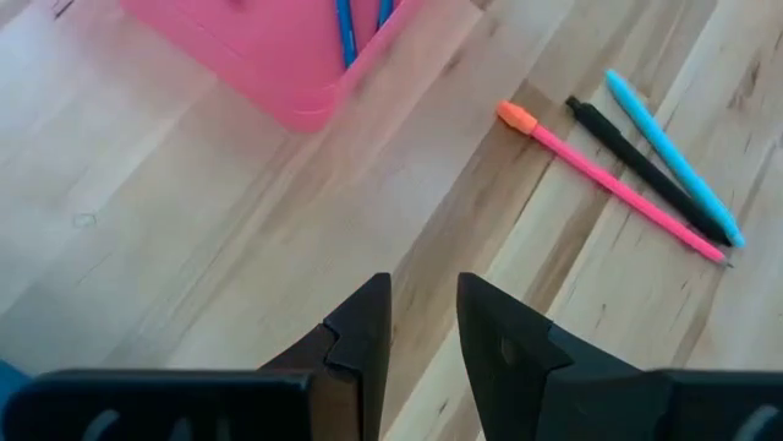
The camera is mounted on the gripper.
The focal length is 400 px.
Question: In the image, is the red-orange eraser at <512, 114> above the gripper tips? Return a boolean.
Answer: true

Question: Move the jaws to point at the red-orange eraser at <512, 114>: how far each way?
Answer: right by 2.3 in, up by 1.4 in

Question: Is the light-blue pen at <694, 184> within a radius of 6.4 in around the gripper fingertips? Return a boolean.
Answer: false

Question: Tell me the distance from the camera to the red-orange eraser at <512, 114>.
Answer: 9.2 in

